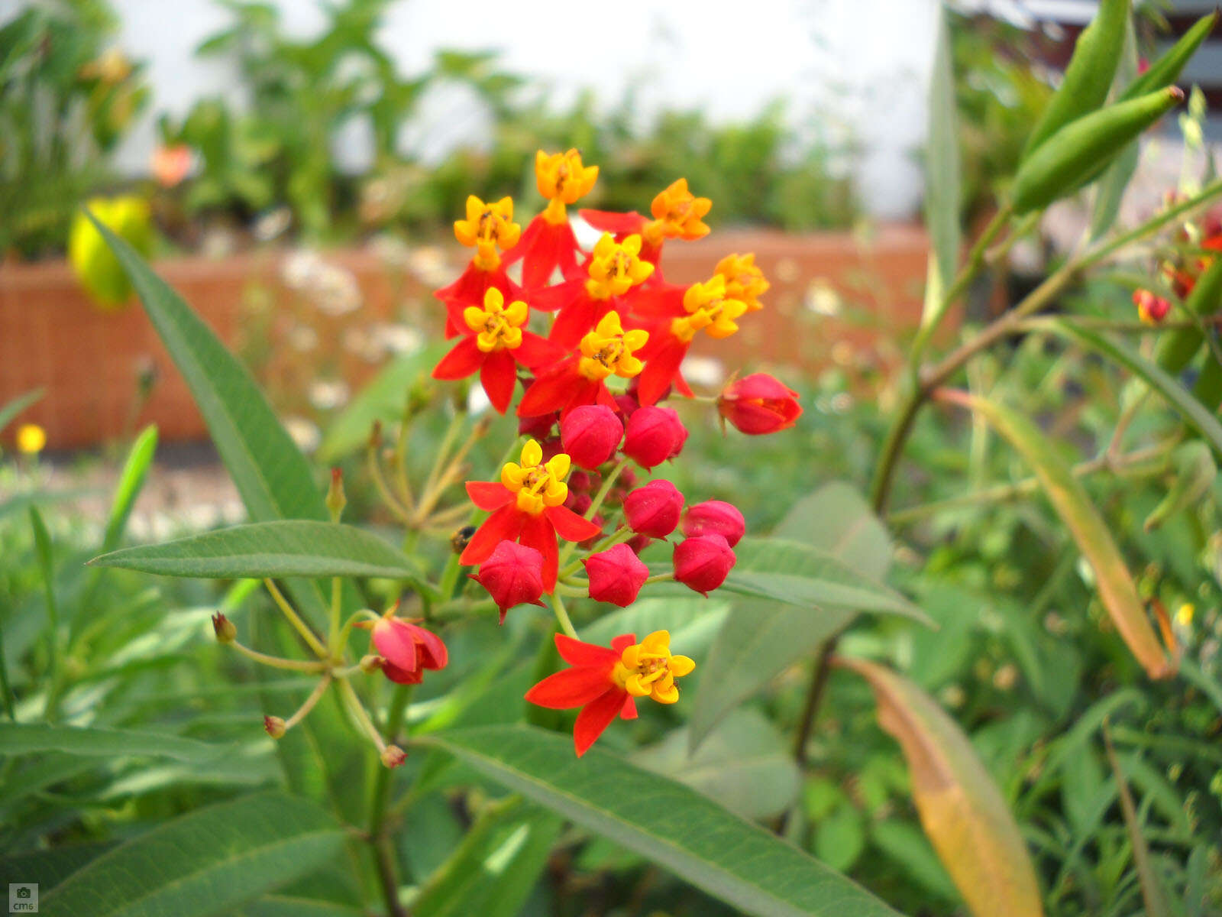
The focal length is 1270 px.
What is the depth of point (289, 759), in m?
0.168
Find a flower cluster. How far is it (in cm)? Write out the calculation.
Pixel: (599, 419)
Edge pixels: (574, 150), (609, 721)
Span in pixels = √((609 − 574)² + (721 − 150)²) = 572 px
Physical span ≈ 5.7 cm
Depth = focal length × physical span / span in pixels = 1270 × 5.7 / 572 = 12.7 cm
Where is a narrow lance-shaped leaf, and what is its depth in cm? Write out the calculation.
Pixel: (268, 554)
Edge pixels: (89, 562), (407, 556)
Span in pixels = √((407 − 89)² + (562 − 556)²) = 318 px
Physical span ≈ 2.9 cm
Depth = focal length × physical span / span in pixels = 1270 × 2.9 / 318 = 11.6 cm
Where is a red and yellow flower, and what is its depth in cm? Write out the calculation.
Pixel: (610, 682)
Edge pixels: (531, 702), (687, 657)
Span in pixels = √((687 − 531)² + (702 − 657)²) = 162 px
Physical span ≈ 1.5 cm
Depth = focal length × physical span / span in pixels = 1270 × 1.5 / 162 = 11.8 cm
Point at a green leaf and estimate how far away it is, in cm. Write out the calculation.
Pixel: (252, 478)
Edge pixels: (91, 214), (354, 796)
Span in pixels = √((354 − 91)² + (796 − 214)²) = 639 px
Physical span ≈ 7.4 cm
Depth = focal length × physical span / span in pixels = 1270 × 7.4 / 639 = 14.7 cm
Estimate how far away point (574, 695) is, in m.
0.120
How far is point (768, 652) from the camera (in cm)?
15.4
